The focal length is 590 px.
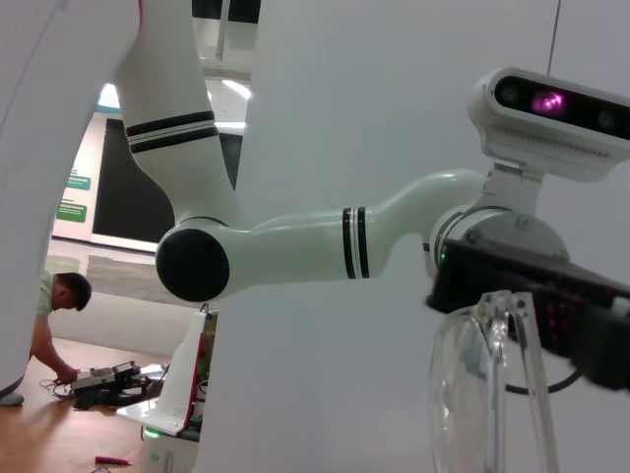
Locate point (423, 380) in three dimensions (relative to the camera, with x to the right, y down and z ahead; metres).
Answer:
(0.136, 0.189, 0.794)

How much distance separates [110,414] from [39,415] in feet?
0.968

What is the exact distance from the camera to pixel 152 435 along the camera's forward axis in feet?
6.883

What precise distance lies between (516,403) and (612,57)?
458 mm

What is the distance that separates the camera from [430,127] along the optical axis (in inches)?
31.41

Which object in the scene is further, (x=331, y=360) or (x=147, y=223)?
(x=147, y=223)

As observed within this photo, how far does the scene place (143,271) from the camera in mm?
4847

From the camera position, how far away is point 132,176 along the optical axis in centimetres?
485.7

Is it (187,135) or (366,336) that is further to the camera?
(366,336)

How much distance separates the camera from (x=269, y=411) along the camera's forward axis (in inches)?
32.72

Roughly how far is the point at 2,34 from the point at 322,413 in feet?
2.118

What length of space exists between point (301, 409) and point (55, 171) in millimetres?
568

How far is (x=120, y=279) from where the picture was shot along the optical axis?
4.800 m

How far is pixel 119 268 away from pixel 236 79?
6.007 feet

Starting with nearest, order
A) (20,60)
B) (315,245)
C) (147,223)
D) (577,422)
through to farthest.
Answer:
(20,60) < (315,245) < (577,422) < (147,223)

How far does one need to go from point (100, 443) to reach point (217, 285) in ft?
7.520

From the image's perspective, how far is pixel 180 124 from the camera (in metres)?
0.489

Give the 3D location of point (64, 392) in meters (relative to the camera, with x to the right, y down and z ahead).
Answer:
(-1.208, 0.725, 2.829)

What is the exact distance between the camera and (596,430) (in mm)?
755

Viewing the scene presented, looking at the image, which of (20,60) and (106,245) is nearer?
(20,60)

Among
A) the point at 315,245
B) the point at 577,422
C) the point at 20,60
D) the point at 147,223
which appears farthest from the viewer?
the point at 147,223

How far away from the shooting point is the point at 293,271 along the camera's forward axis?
49.4 cm

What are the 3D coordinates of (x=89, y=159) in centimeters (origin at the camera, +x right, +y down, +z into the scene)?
(-202.2, -69.0, 522.5)
